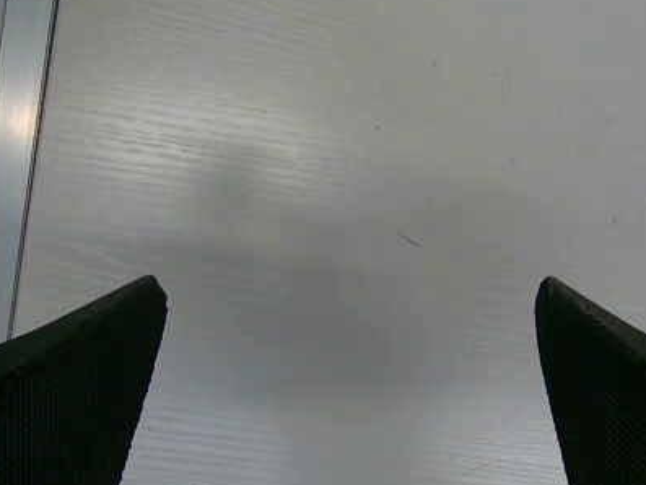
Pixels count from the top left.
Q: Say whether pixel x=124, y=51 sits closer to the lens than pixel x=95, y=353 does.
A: No
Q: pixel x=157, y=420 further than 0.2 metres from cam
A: Yes
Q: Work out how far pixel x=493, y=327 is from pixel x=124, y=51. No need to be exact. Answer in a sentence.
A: It's about 0.22 metres.
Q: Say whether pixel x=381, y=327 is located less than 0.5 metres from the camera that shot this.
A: Yes
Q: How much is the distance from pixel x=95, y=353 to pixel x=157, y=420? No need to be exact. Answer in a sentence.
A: I get 0.20 metres.
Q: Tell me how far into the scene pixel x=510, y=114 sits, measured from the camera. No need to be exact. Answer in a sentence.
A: It's roughly 0.32 metres from the lens.
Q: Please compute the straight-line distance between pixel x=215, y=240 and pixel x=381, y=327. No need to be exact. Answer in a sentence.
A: The distance is about 0.09 metres.
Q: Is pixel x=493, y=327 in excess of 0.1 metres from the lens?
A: Yes
